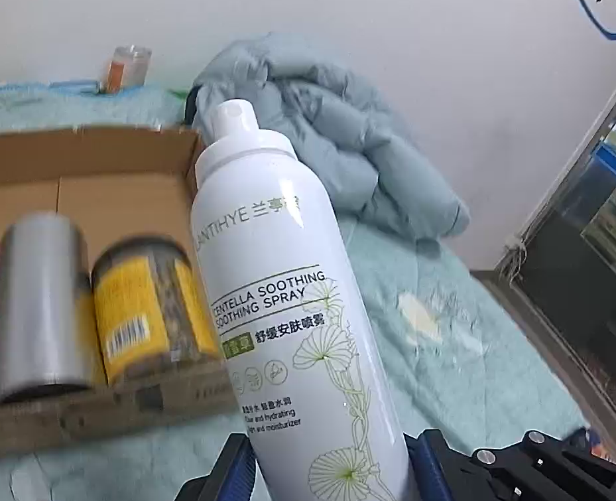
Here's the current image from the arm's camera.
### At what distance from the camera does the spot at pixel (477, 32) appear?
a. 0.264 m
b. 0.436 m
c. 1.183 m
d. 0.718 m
c.

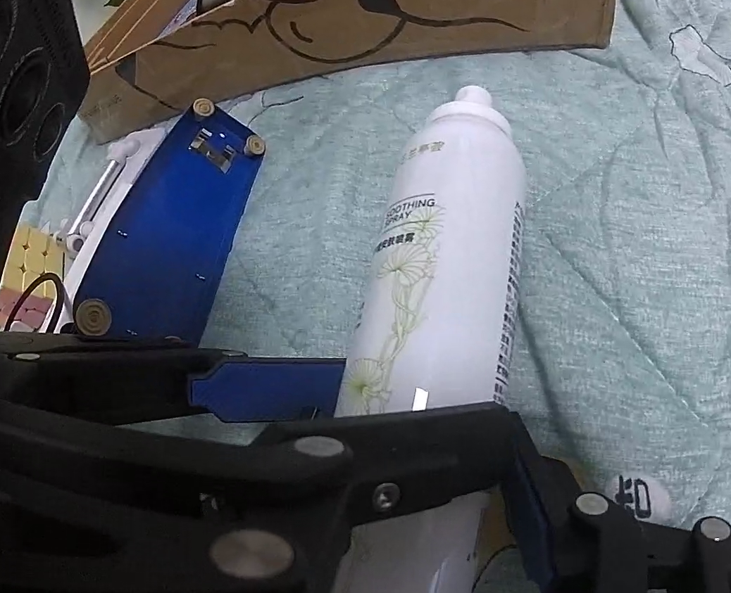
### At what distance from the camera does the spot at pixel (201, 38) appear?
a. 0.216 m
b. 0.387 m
a.

